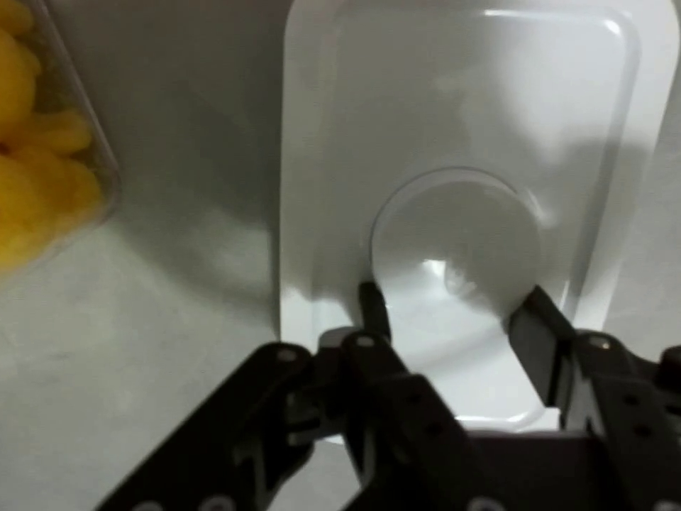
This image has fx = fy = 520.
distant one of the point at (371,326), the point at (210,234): The point at (210,234).
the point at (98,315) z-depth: 22.1 centimetres.
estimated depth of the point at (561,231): 18.8 centimetres.
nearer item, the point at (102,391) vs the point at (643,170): The point at (643,170).
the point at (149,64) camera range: 18.1 centimetres.
